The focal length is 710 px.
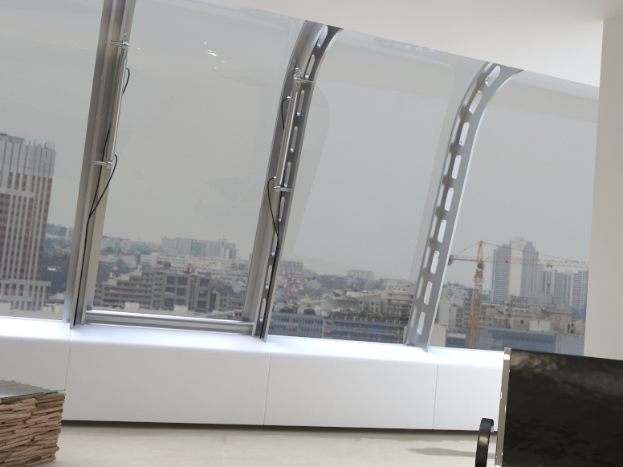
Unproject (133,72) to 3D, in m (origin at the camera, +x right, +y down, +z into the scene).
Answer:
(-1.36, -1.23, 5.46)

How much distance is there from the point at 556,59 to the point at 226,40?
8.01 ft

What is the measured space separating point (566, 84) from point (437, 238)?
5.80ft

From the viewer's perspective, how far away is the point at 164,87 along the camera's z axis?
5551 mm

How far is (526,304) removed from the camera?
706cm

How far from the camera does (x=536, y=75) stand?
6121mm

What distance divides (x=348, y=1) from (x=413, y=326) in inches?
134

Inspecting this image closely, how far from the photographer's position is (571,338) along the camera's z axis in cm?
733

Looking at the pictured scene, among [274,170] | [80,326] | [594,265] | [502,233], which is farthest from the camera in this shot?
[502,233]

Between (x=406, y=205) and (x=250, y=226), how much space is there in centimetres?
144

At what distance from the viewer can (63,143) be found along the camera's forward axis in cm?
543

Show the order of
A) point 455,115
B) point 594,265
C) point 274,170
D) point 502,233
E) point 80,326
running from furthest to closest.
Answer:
point 502,233 > point 455,115 > point 274,170 > point 80,326 > point 594,265

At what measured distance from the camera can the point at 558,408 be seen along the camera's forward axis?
341cm

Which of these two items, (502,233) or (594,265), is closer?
(594,265)

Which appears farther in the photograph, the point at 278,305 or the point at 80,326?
the point at 278,305

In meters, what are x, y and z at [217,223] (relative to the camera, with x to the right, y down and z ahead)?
(-0.78, -0.08, 5.93)

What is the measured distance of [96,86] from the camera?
537 centimetres

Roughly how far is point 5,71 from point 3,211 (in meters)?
1.04

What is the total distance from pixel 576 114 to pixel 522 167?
683mm

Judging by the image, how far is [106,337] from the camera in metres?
5.43

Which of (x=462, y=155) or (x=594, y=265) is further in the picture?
(x=462, y=155)

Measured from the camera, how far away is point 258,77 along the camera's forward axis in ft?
18.8

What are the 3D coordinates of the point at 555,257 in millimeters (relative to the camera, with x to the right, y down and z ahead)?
(2415, 242, 7031)
